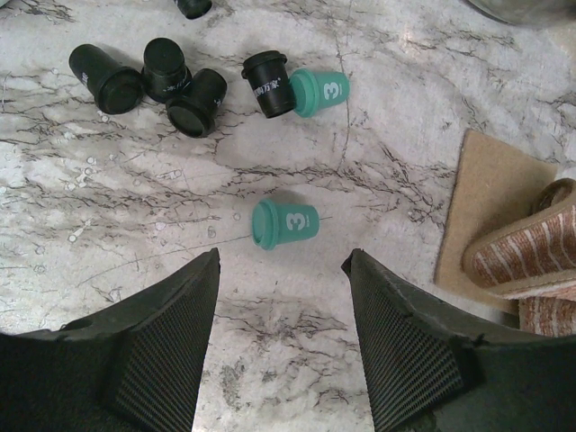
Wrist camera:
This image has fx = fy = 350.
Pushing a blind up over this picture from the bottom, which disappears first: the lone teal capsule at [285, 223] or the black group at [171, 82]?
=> the lone teal capsule
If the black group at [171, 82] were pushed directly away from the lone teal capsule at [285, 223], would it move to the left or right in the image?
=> left
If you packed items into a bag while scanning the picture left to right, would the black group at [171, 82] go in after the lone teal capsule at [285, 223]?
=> no
